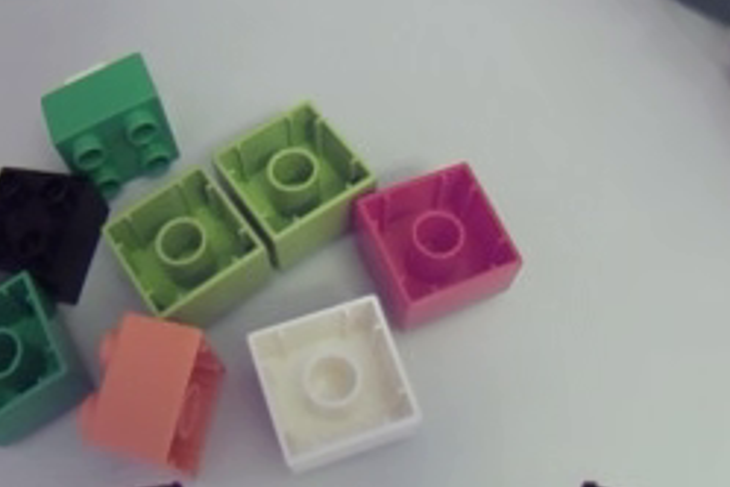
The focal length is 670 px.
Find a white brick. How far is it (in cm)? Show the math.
Position in the image: (332, 385)
Edges: (312, 315), (358, 454)
Span in the image = √((358 − 312)² + (454 − 315)²) = 146 px
Actual span ≈ 3.4 cm
Depth = focal length × actual span ÷ span in the image = 670 × 3.4 ÷ 146 = 15.6 cm
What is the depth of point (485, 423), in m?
0.17
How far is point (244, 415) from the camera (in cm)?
16.7
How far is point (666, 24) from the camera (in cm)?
22.5
